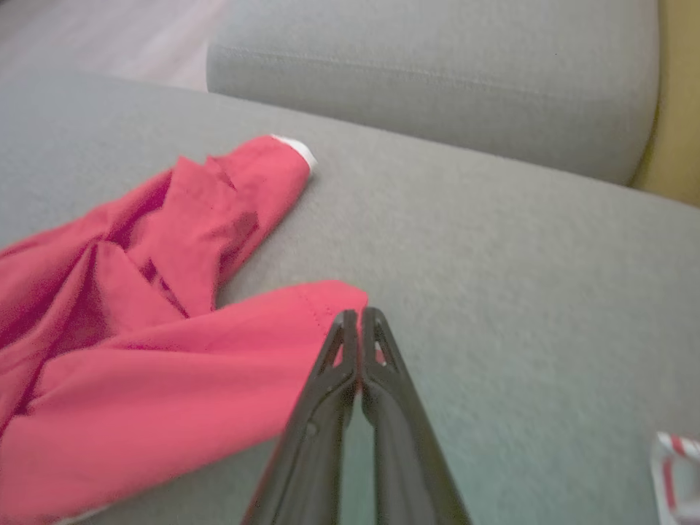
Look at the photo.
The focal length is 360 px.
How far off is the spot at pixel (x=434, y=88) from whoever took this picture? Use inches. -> 15.5 in.
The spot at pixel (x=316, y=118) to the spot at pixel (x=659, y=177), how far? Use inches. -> 14.0 in.
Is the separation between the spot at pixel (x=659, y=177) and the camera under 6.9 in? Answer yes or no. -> No.
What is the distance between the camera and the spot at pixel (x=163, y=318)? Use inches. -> 7.1 in.
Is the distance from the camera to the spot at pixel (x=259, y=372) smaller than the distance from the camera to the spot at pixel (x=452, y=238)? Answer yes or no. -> Yes.
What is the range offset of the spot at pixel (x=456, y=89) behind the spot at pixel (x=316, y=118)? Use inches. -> 2.5 in.
